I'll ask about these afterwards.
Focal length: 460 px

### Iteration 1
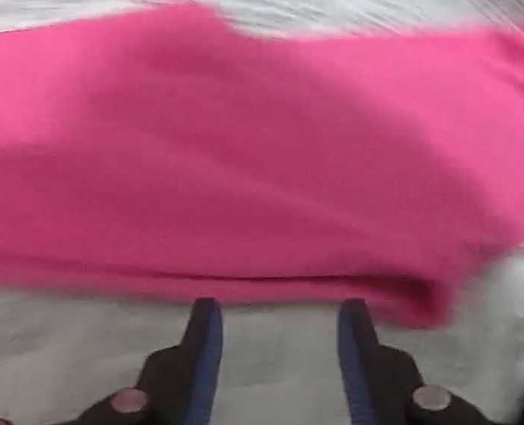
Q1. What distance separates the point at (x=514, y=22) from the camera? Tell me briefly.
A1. Roughly 33.3cm from the viewpoint.

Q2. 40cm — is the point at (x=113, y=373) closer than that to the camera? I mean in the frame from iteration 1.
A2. Yep.


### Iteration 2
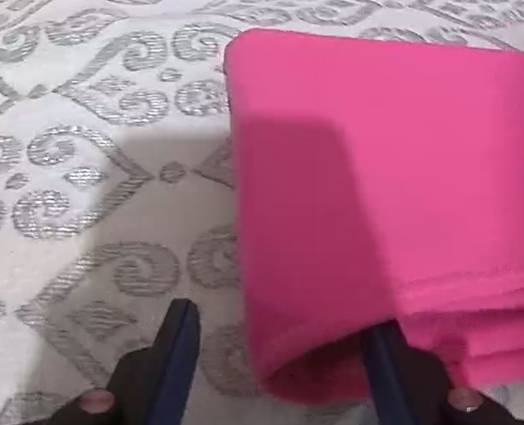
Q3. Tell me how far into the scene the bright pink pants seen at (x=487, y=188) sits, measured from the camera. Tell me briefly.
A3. Maybe 14.5cm.

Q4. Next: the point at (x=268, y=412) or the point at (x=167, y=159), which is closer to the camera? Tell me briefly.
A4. Closer: the point at (x=268, y=412)

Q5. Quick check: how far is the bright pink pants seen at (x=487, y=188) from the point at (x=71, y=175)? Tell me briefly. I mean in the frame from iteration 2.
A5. Around 16.9cm, point to point.

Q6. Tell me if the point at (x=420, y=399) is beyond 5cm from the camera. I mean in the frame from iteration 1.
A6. Yep.

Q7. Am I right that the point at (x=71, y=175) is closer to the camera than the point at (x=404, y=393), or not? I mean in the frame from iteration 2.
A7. Nope.

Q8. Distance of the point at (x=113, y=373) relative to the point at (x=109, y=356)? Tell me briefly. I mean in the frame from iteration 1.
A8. Estimated: 0.7cm.

